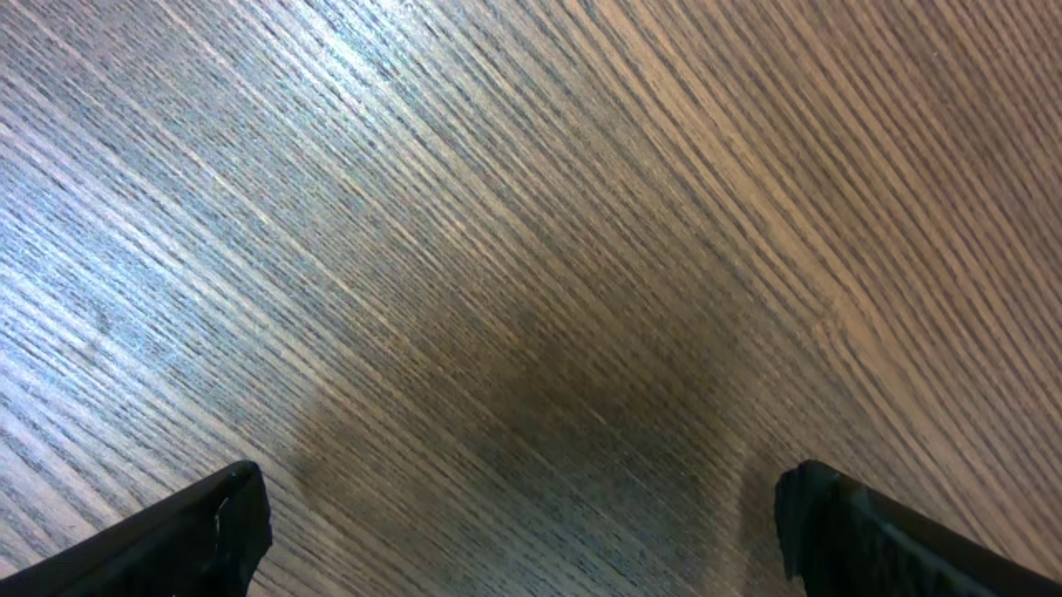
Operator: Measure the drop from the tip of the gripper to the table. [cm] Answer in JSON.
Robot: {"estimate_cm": 1.6}
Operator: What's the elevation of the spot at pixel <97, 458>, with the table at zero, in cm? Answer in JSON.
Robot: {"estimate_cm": 0.0}
